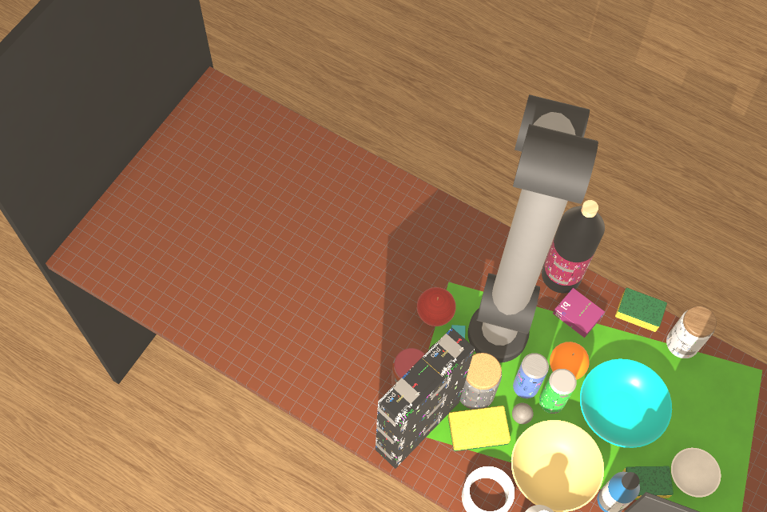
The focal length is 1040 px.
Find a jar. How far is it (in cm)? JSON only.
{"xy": [481, 382], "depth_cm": 199.8}
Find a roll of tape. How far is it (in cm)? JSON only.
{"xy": [488, 474], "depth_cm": 203.6}
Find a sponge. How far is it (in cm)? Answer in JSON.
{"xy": [653, 480], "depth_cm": 203.3}
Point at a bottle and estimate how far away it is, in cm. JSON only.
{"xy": [618, 492], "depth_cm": 192.3}
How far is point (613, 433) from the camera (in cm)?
209.7
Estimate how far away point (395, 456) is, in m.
1.983
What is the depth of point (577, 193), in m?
1.512
